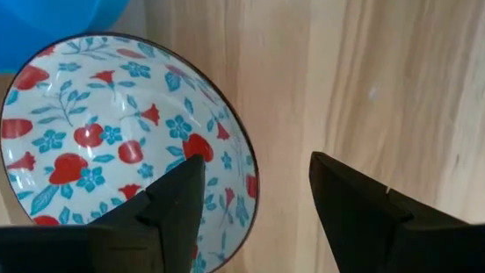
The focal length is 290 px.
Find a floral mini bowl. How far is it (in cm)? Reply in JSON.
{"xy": [114, 110], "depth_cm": 16.4}
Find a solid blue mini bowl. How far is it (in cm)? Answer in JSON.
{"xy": [28, 1], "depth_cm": 16.5}
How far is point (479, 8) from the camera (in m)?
0.132
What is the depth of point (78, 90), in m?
0.145
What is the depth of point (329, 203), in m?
0.087
